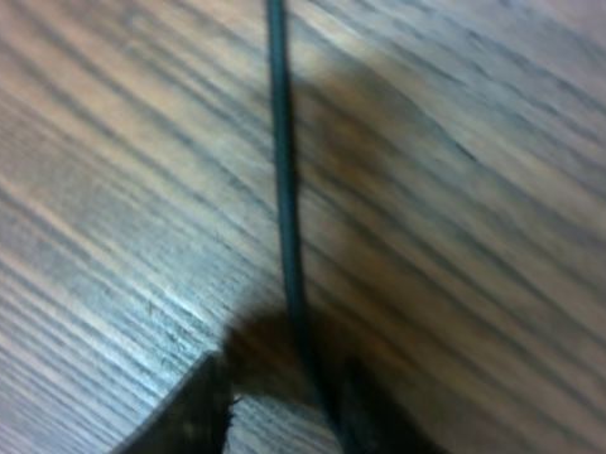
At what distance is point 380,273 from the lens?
0.301 ft

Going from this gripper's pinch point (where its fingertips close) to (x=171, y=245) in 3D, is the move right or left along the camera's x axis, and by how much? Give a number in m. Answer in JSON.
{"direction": "left", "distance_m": 0.028}

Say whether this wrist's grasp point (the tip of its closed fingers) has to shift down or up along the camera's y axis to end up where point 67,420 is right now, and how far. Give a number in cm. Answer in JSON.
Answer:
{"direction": "down", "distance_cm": 1.8}

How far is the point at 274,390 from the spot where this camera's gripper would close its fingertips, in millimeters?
8

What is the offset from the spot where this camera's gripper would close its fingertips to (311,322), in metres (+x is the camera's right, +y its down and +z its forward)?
(0.005, -0.012, 0.000)

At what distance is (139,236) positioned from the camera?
3.75 inches

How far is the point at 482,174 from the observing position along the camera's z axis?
0.282 ft

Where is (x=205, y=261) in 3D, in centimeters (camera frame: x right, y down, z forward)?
(-2.3, 0.8, 9.5)

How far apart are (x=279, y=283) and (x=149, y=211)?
0.034 m

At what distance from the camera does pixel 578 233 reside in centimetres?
8.7

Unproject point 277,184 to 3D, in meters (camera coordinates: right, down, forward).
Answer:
(-0.006, -0.009, 0.090)

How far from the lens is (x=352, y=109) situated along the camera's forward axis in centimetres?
8.6

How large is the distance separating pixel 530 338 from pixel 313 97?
0.071m

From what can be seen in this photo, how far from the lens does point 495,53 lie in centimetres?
8.1

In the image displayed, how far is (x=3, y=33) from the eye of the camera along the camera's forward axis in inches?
3.49

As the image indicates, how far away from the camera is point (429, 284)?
0.299 feet

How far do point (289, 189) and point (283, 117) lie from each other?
0.015 meters

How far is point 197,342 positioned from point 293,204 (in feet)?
0.136

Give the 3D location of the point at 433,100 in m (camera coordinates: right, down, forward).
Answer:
(0.027, -0.026, 0.084)

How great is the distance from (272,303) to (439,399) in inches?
1.78

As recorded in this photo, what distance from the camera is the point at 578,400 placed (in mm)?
93
